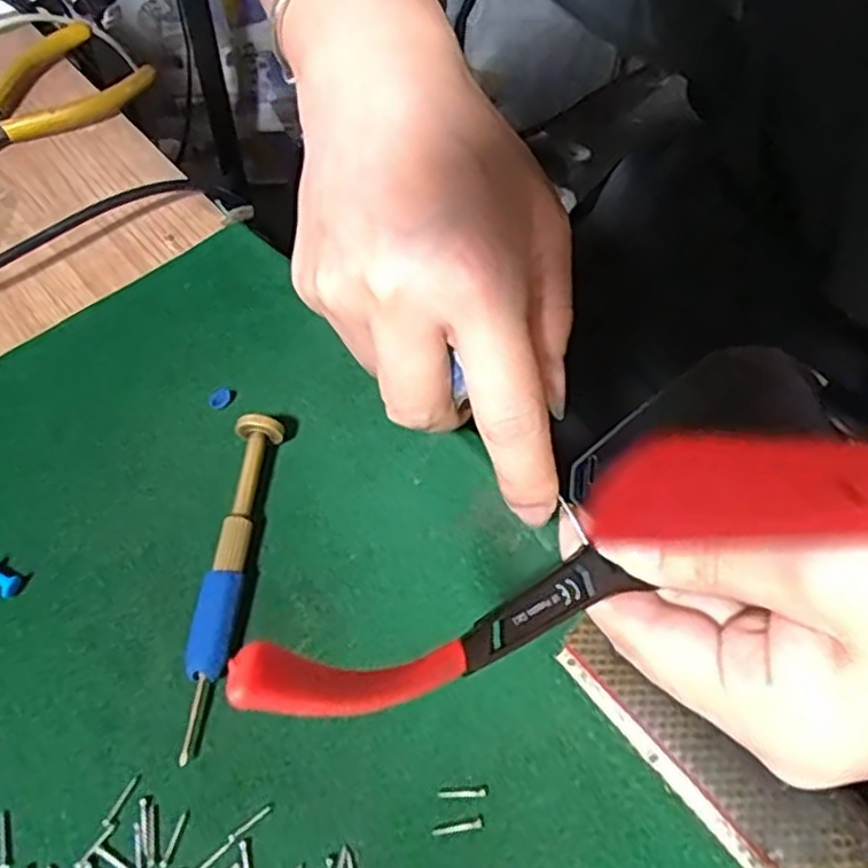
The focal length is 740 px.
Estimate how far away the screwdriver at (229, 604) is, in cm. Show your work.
Edges: (264, 414), (184, 767)
Physical size across the view ~ 10.7 cm
Size in pixels = sqrt((264 - 184)**2 + (767 - 414)**2) = 362 px
Depth = focal length * physical size / size in pixels = 740 * 10.7 / 362 = 21.9 cm
